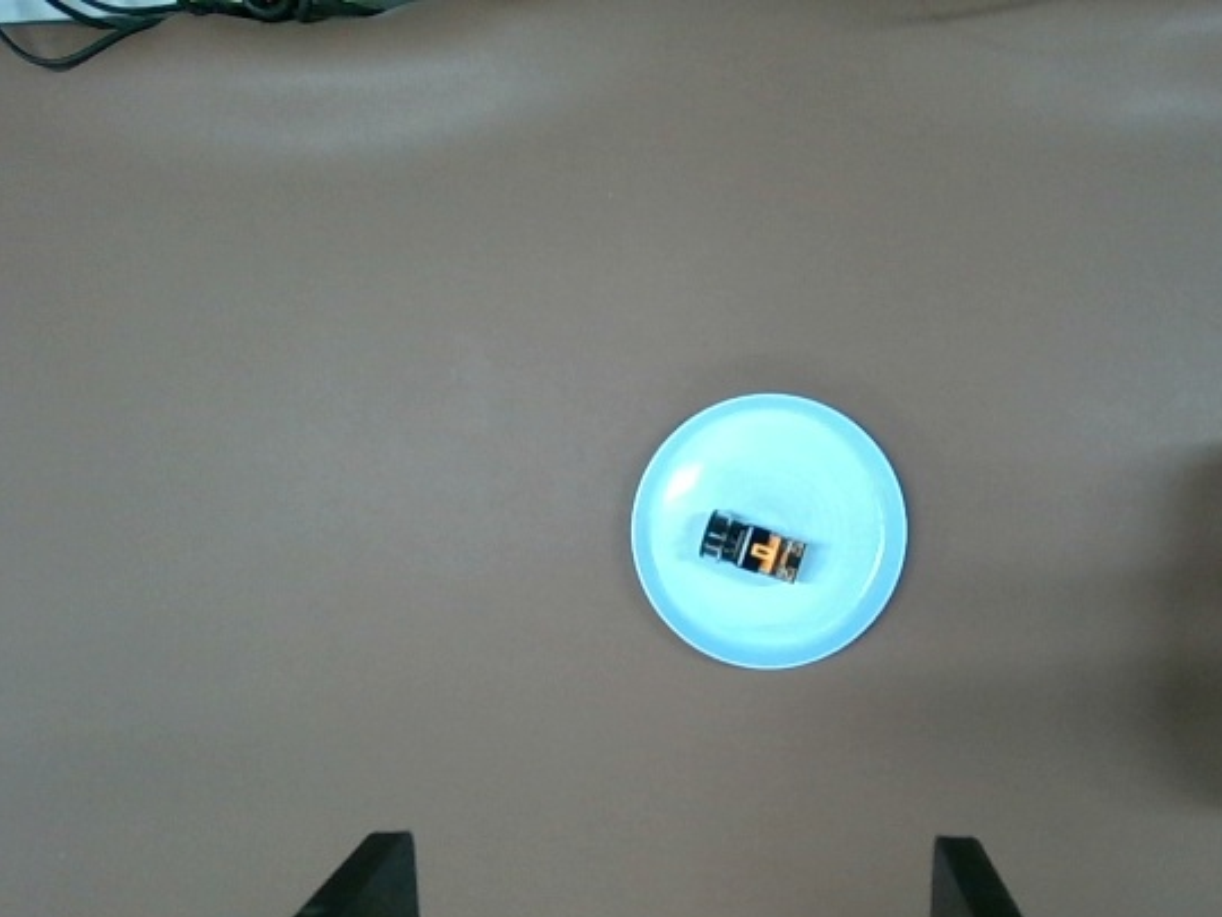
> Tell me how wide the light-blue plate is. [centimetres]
19
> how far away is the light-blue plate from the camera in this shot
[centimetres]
60
